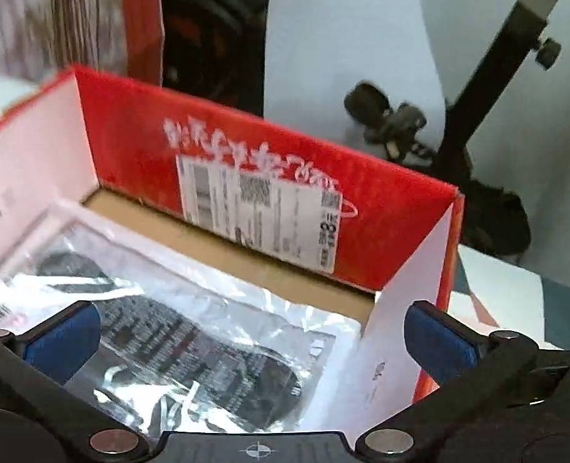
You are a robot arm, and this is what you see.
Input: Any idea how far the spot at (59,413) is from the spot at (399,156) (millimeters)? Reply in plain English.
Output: Straight-line distance, the spot at (59,413) to the spot at (399,156): 665 mm.
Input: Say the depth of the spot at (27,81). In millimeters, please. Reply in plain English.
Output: The distance from the camera to the spot at (27,81) is 604 mm.
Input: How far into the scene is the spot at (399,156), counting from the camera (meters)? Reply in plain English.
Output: The estimated depth of the spot at (399,156) from the camera is 0.679 m.
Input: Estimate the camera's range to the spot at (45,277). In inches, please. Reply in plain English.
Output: The camera sees the spot at (45,277) at a depth of 11.7 in.
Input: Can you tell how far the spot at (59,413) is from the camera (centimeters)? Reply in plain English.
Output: In camera coordinates, the spot at (59,413) has a depth of 6.1 cm.
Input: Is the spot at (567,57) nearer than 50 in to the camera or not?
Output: Yes
